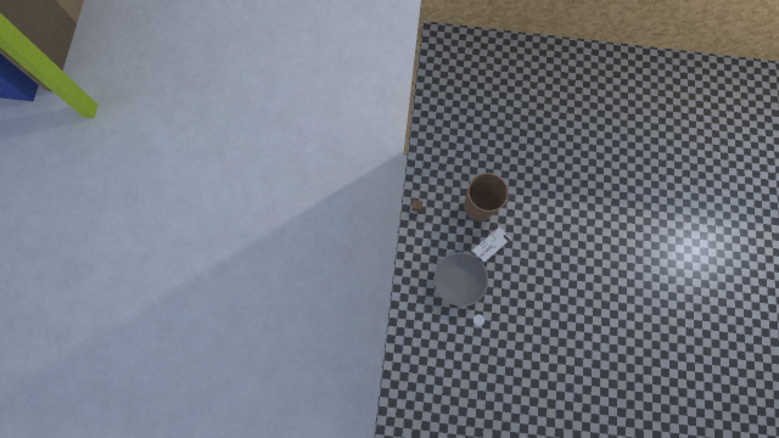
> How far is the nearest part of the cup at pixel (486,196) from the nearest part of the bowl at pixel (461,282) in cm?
7.8cm
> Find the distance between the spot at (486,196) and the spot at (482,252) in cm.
13.3cm
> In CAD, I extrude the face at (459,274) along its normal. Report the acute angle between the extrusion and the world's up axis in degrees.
0 deg
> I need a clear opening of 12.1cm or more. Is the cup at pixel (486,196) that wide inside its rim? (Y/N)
N
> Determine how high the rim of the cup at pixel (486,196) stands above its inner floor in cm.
9.7cm
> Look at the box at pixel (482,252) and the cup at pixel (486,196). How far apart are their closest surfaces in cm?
2.7cm
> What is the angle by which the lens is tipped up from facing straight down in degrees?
15 deg
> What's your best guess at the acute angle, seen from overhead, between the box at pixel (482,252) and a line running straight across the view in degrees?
41 deg
